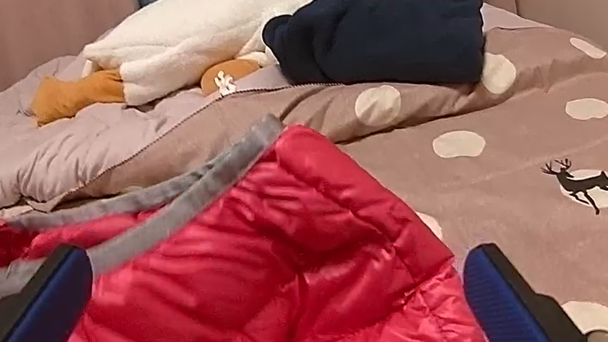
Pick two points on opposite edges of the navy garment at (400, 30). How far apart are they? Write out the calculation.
Actual span ≈ 31.9 cm
Edge pixels: (263, 29), (482, 31)
Span in the image = √((482 - 263)² + (31 - 29)²) = 219 px
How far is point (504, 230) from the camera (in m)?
0.36
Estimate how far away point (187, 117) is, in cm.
59.6
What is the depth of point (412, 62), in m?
0.59
